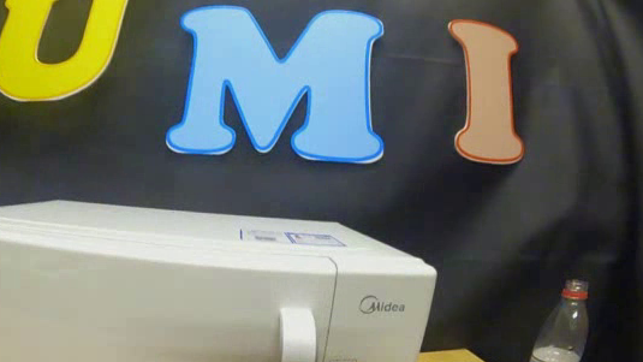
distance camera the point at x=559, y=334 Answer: About 0.323 metres from the camera.
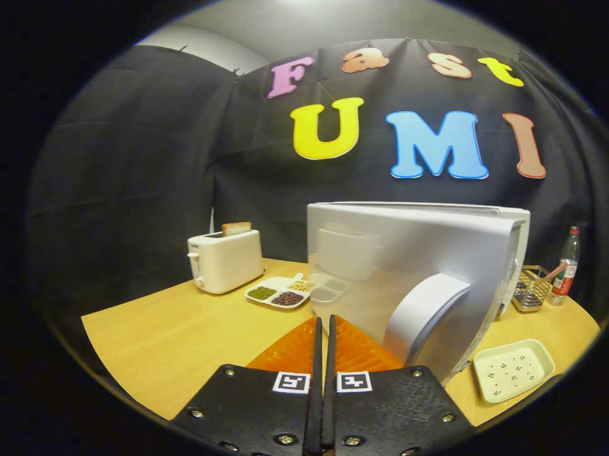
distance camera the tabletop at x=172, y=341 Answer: About 0.273 metres from the camera.
